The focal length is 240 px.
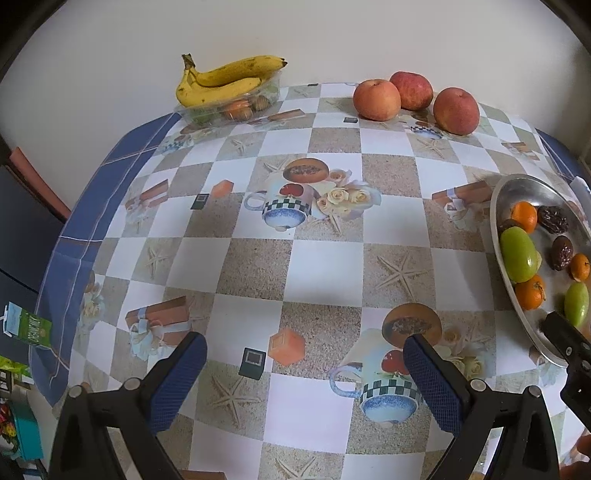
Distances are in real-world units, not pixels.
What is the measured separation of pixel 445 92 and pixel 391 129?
11.5 centimetres

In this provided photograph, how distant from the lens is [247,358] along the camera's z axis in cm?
17.2

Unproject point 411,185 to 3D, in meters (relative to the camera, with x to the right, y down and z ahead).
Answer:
(0.126, -0.062, 0.235)

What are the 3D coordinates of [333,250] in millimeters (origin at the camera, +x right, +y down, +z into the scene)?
(34, 9, 212)

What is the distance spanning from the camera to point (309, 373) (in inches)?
6.26

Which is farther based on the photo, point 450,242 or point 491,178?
point 491,178

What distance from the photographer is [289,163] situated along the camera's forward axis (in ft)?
0.916

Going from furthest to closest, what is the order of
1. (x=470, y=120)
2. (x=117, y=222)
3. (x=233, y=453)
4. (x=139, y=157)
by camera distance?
(x=139, y=157) > (x=117, y=222) > (x=470, y=120) > (x=233, y=453)

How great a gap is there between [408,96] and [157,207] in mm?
413

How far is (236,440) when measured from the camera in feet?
0.444

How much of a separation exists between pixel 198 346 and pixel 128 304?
19.8 centimetres

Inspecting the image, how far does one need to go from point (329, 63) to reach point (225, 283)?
0.436 meters

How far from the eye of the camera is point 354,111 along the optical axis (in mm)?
335

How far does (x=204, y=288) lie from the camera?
213 millimetres

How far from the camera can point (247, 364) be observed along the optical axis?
0.170 metres

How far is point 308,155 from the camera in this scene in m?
0.280

